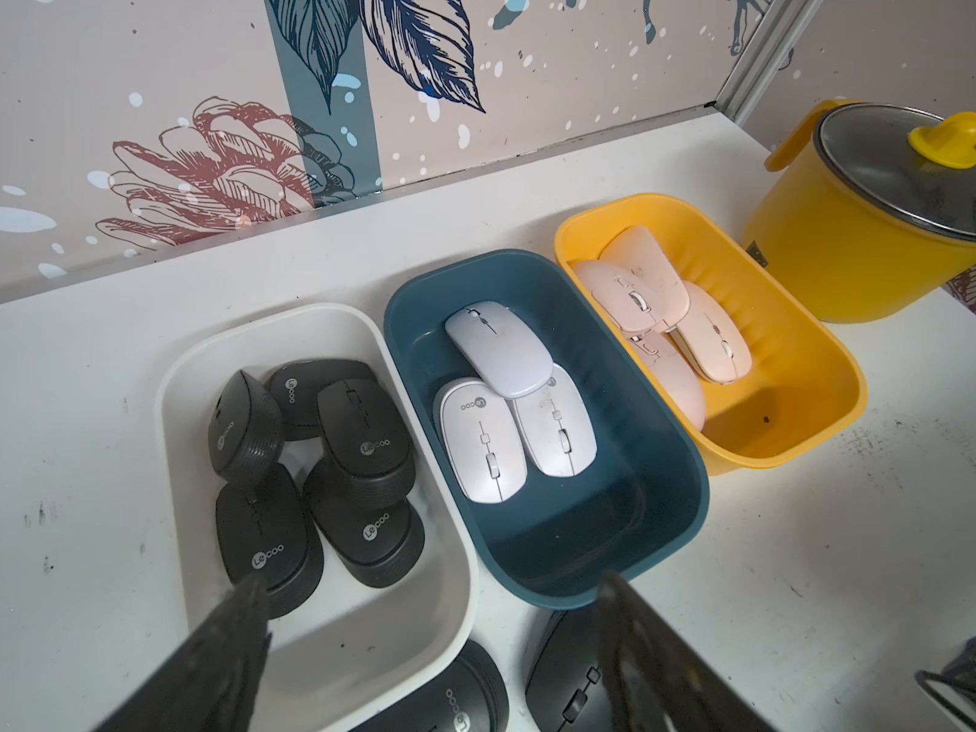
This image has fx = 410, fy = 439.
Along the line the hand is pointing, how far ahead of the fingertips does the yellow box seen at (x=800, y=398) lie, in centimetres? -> ~23.7 centimetres
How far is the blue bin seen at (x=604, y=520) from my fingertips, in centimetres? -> ~26.4 centimetres
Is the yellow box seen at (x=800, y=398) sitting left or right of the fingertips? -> Right
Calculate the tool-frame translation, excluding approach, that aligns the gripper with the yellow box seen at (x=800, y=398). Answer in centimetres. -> Right by 31.9 centimetres, down by 10.0 centimetres
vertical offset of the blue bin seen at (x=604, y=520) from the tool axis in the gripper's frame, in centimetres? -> Down by 15.7 centimetres
